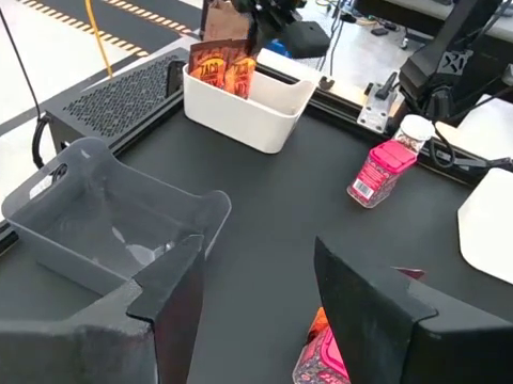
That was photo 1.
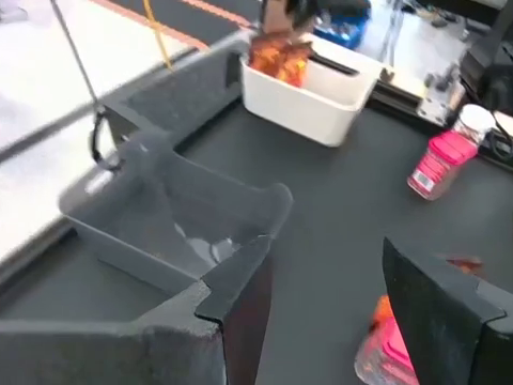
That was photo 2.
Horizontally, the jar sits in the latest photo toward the right.
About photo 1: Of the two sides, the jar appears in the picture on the right.
